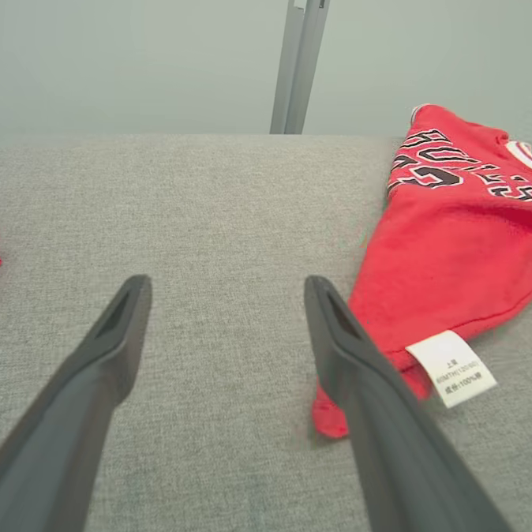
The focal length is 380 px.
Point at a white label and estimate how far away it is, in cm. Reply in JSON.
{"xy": [462, 379], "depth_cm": 17.5}
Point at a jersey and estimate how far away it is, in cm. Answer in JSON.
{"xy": [494, 213], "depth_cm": 27.8}
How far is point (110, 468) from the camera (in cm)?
15.3
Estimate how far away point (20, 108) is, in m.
0.634
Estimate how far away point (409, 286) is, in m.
0.231
